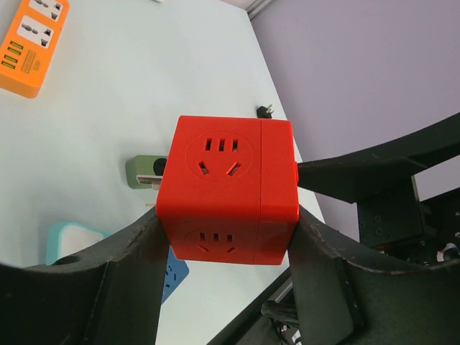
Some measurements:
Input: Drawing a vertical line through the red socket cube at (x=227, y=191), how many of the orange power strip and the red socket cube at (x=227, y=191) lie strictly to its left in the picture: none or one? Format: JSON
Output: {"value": "one"}
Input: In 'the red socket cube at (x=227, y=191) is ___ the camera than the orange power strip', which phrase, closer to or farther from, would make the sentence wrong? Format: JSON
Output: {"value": "farther from"}
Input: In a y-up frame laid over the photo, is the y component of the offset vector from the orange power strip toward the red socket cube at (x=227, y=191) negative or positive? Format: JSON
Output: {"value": "negative"}
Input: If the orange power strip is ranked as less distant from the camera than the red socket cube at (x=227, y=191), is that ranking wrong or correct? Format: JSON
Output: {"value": "wrong"}
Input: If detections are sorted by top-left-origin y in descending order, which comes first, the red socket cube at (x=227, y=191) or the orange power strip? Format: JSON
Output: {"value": "the red socket cube"}
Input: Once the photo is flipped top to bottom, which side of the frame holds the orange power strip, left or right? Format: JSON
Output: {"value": "left"}
